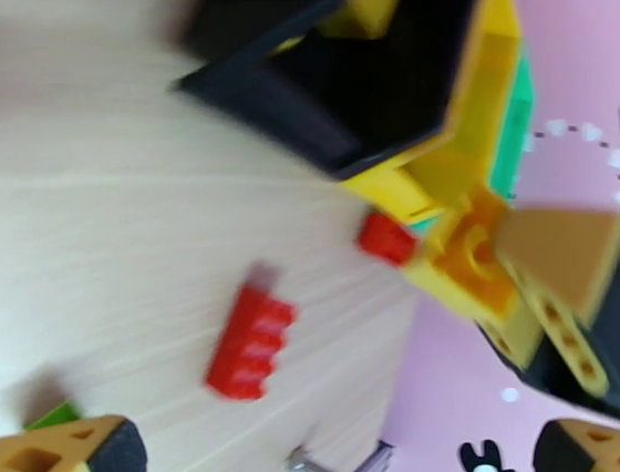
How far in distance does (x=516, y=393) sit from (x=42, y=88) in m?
0.615

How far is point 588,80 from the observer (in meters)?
0.461

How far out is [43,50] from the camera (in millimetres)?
128

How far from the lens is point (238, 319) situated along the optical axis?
0.252 metres

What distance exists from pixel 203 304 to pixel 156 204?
6.5cm

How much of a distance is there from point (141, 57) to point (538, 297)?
0.163 meters

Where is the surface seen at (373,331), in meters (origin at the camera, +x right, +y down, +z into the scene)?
(0.061, 0.092, 0.440)

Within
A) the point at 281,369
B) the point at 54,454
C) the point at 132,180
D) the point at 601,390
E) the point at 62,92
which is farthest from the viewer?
the point at 281,369

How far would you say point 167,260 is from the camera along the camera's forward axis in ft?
0.679

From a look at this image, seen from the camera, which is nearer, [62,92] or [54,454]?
[54,454]

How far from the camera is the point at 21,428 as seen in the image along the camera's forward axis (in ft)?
0.507

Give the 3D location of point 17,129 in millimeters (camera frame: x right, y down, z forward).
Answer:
(-100, -35, 130)

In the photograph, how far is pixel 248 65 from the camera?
0.488 ft

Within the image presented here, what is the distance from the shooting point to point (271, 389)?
0.315 m

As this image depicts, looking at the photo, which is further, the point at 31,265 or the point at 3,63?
the point at 31,265

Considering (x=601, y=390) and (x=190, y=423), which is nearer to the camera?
(x=601, y=390)

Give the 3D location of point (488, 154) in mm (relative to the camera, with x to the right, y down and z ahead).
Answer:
(132, -60, 324)

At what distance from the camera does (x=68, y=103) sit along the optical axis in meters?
0.144

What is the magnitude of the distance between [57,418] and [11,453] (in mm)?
118

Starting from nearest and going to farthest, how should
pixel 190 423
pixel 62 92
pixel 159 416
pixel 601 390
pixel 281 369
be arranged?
1. pixel 601 390
2. pixel 62 92
3. pixel 159 416
4. pixel 190 423
5. pixel 281 369

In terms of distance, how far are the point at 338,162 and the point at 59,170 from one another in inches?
5.34

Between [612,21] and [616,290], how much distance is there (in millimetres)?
512

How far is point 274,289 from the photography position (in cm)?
28.5
